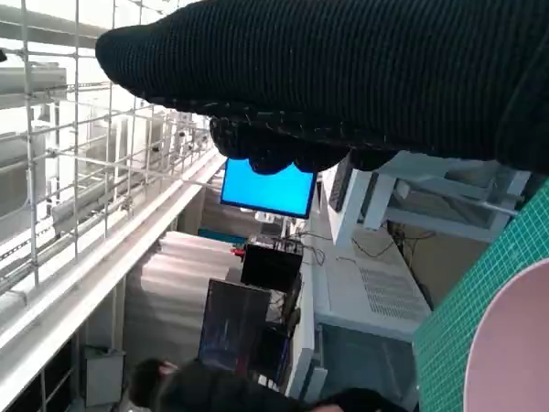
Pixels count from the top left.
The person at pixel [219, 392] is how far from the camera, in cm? 111.8
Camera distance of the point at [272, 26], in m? 0.066
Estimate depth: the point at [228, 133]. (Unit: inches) 4.2
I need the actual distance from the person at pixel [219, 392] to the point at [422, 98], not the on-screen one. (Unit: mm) 1225
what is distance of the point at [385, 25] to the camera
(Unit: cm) 6.1
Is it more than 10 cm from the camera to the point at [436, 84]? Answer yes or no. no
